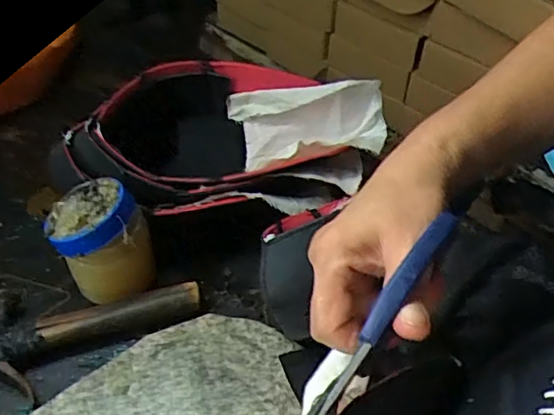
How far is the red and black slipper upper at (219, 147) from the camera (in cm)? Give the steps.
Opposite edges: (58, 143), (386, 141)
Actual size ≈ 33.8 cm
Apparent size = √((386 - 58)² + (143 - 141)²) = 328 px
Focal length ≈ 560 px
Depth = focal length · actual size / apparent size = 560 · 33.8 / 328 = 57.7 cm
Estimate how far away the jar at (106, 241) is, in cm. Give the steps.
Opposite edges: (73, 187), (140, 293)
Actual size ≈ 11.3 cm
Apparent size = √((140 - 73)² + (293 - 187)²) = 125 px
Depth = focal length · actual size / apparent size = 560 · 11.3 / 125 = 50.6 cm
